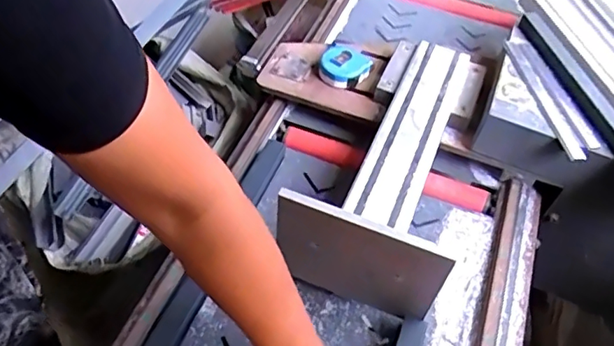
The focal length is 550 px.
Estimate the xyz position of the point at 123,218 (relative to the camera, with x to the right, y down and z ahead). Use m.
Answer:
(-0.261, 0.065, 0.778)

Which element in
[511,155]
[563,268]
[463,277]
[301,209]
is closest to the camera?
[301,209]

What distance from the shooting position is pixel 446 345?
0.63 m

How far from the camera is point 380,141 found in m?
0.71

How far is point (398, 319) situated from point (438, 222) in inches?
6.59

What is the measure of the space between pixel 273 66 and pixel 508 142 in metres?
0.36

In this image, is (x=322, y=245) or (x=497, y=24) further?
(x=497, y=24)

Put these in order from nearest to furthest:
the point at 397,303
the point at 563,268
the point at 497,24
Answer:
the point at 397,303 < the point at 563,268 < the point at 497,24

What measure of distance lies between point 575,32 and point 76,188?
30.10 inches

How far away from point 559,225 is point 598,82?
8.31 inches

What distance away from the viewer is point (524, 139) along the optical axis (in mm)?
723

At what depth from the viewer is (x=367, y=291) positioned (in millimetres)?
614

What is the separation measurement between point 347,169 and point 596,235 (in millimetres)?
364

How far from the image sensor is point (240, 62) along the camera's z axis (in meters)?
0.94

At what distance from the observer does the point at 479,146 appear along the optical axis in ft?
2.54

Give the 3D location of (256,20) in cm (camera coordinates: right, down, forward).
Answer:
(-16.9, -51.5, 185.5)

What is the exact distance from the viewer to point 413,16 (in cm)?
103.7

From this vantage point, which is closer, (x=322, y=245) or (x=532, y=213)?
(x=322, y=245)

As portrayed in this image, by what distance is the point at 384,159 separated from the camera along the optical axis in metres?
0.70

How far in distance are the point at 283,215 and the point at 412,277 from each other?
146 mm

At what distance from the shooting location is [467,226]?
2.428ft

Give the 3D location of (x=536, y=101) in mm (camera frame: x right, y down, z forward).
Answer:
(311, -96, 742)

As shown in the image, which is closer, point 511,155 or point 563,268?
point 511,155
